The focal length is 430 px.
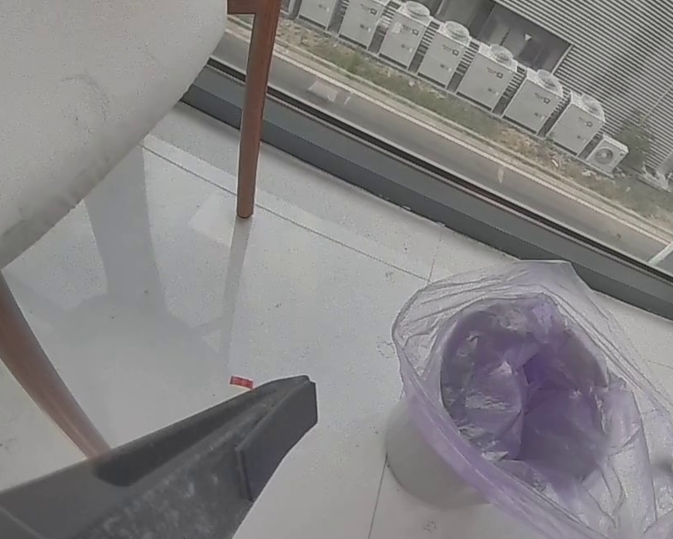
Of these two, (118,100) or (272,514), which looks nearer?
(118,100)

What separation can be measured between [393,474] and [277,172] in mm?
536

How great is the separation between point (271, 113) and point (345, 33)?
21.3 centimetres

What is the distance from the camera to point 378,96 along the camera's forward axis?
2.455ft

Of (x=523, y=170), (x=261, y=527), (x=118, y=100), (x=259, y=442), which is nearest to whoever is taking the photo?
(x=259, y=442)

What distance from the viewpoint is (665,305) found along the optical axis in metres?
0.794

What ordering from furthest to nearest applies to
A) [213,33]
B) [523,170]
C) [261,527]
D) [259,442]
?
[523,170] → [261,527] → [213,33] → [259,442]

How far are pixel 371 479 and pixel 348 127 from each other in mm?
598

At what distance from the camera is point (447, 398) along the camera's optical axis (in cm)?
44.3

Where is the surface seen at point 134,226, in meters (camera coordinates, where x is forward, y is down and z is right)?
(0.689, -0.056, -0.314)

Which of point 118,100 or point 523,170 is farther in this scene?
point 523,170

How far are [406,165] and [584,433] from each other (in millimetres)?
587

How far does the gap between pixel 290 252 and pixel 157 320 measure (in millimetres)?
226

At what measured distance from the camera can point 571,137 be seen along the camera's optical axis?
0.658 metres

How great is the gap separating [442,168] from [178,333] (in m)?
0.538

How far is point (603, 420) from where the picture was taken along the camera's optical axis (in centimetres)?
39.5

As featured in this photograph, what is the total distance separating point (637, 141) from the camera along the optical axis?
61.0 centimetres

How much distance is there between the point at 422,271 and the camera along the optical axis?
772mm

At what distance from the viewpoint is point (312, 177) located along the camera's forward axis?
0.828 m

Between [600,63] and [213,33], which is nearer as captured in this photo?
[213,33]

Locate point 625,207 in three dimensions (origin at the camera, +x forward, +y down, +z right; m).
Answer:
(0.721, -0.106, 0.561)

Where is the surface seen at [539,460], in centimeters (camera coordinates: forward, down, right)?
(40.2, 20.4, 18.9)

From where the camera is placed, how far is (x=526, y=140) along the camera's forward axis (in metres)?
0.699
